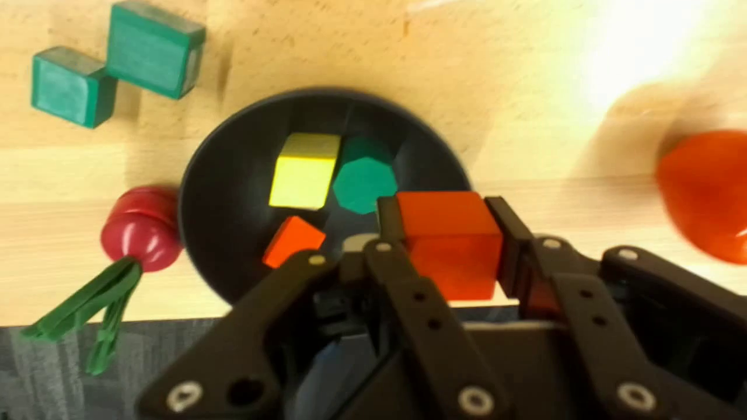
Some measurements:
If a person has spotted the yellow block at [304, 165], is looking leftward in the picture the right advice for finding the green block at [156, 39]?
yes
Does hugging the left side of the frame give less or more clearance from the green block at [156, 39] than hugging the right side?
less
